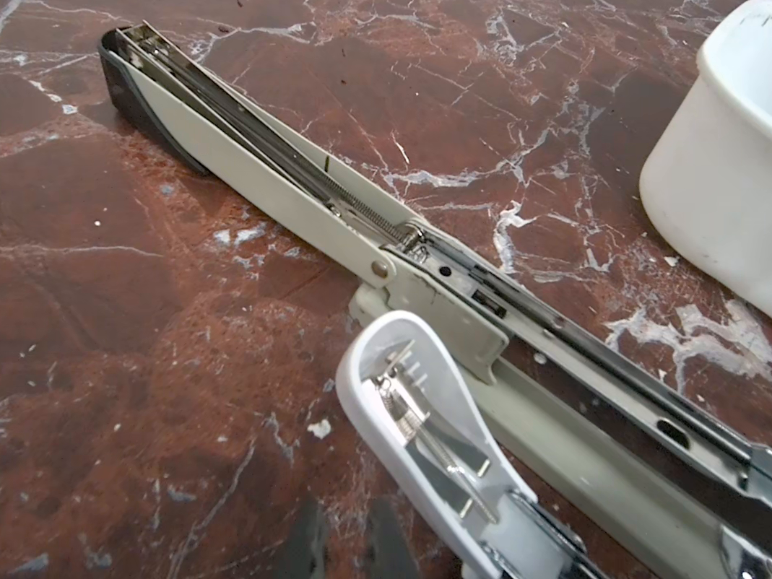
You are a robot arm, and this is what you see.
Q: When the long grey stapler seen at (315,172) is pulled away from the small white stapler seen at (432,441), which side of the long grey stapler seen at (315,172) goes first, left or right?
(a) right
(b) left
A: (b) left
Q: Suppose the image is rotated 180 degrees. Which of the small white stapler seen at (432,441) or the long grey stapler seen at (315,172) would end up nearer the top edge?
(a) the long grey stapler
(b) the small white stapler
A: (b) the small white stapler
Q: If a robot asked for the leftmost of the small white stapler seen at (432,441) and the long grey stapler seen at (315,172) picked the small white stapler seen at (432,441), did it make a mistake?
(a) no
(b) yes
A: (b) yes
